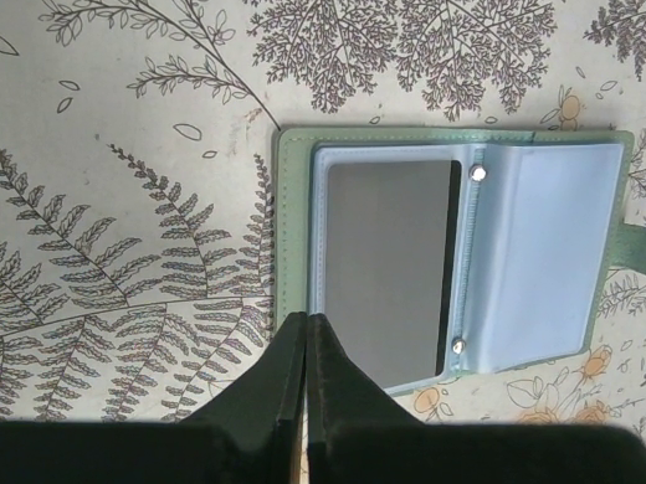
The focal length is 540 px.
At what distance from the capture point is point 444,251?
0.20m

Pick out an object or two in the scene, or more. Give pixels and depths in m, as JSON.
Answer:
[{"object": "grey card", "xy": [383, 271], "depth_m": 0.189}, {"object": "holder", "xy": [467, 255], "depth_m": 0.207}]

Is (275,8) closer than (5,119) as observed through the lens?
No

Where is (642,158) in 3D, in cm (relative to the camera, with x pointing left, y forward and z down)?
(-14.6, 24.5, -3.8)

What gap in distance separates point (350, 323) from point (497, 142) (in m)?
0.09

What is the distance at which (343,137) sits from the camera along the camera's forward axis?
177mm

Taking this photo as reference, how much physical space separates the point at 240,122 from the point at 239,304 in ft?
0.20

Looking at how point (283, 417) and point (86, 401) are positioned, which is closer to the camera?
point (283, 417)

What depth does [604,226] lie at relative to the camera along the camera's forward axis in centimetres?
22.5

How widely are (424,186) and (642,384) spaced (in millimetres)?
203

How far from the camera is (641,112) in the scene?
0.24 metres

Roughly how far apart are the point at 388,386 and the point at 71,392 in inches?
4.39

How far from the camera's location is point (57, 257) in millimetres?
152

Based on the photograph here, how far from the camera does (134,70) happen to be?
148mm

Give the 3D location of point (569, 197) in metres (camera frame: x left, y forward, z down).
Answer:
(-0.097, 0.212, -0.017)

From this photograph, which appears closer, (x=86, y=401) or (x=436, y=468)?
(x=436, y=468)

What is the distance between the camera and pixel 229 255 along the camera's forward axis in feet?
0.57

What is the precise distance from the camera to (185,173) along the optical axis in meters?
0.16
